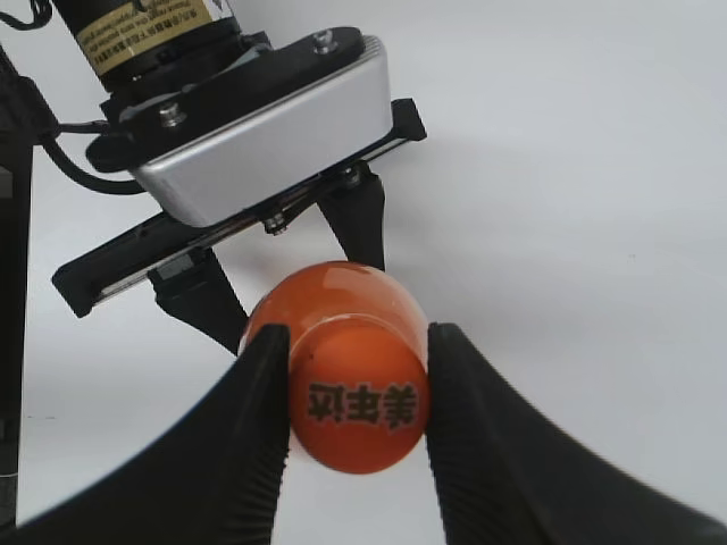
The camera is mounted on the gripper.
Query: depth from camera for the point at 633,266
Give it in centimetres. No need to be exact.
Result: 40
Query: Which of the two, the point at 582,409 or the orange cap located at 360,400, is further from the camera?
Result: point at 582,409
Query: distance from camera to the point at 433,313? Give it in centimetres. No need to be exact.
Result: 37
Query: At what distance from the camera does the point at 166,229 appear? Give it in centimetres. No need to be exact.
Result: 22
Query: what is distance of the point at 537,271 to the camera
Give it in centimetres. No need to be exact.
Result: 38
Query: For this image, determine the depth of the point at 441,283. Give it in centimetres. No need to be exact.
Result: 37
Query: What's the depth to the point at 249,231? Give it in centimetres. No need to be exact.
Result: 35
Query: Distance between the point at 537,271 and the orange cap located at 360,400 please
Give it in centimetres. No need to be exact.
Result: 30
